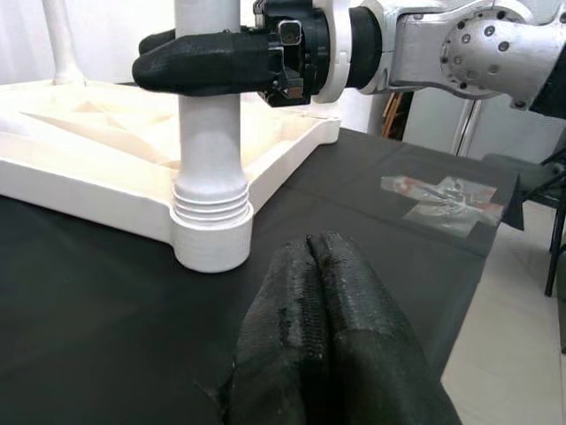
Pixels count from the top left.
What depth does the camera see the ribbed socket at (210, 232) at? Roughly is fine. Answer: 25 cm
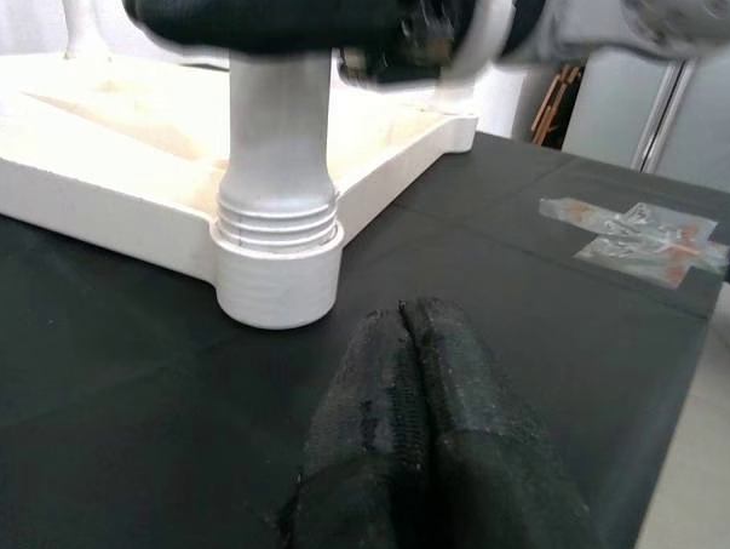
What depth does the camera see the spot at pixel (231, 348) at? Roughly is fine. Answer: 23 cm
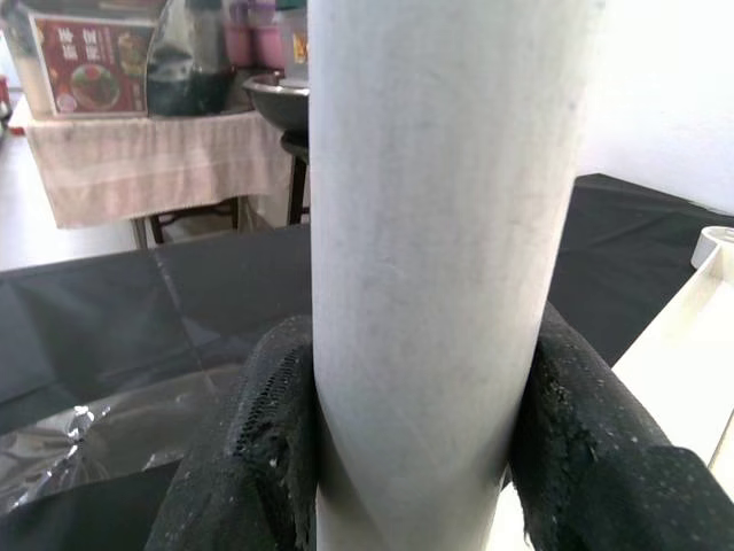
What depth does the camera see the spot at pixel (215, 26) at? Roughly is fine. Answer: 101 cm
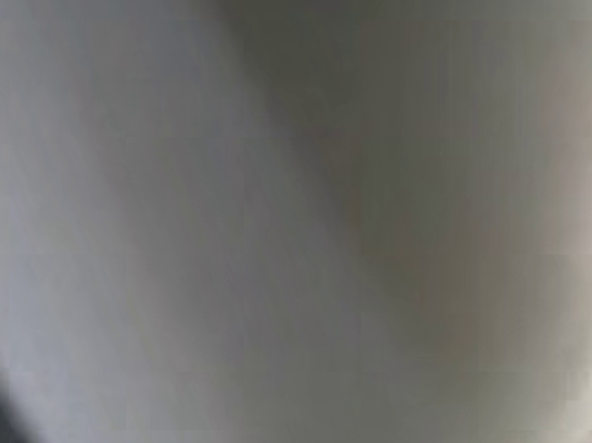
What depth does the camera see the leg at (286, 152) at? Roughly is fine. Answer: 5 cm
